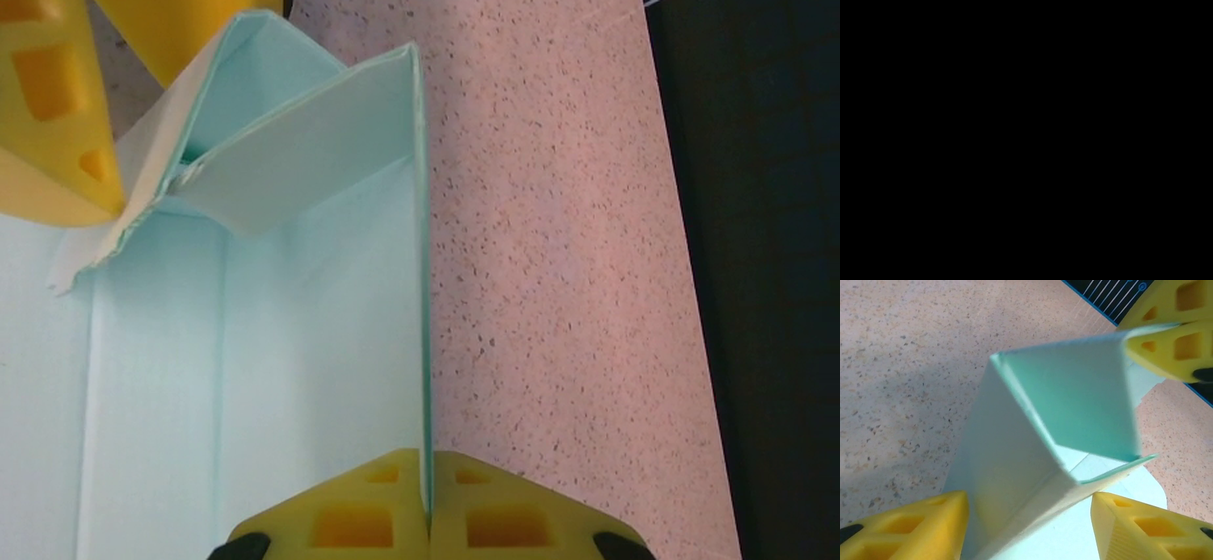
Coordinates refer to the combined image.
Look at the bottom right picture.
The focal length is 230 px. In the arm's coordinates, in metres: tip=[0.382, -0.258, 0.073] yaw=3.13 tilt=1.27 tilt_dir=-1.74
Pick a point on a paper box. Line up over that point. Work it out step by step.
Paper box: pixel (1014, 472)
Spot straight below the gripper: (1029, 502)
Gap right in the image ≈ -0.019 m
Gap up in the image ≈ -0.005 m, after correcting for the viewing angle (in raw pixels, the point is above the landing spot)
Image right, in the arm's axes = (cos(yaw), sin(yaw)) = (cos(3.13), sin(3.13)) = (-1.000, 0.012)
Image up, in the arm's axes = (-sin(yaw), cos(yaw)) = (-0.012, -1.000)
Move = gap right * image right + gap up * image up = -0.019 * (-1.000, 0.012) + (-0.005) * (-0.012, -1.000) = (0.019, 0.005) m
Goal = tip + move = (0.382, -0.258) + (0.019, 0.005) = (0.401, -0.253) m
Distance to move = sqrt(0.019^2 + 0.005^2) = 0.01965 m
Lined up to begin with (within 0.02 m)? 0.01965 < 0.02, so yes
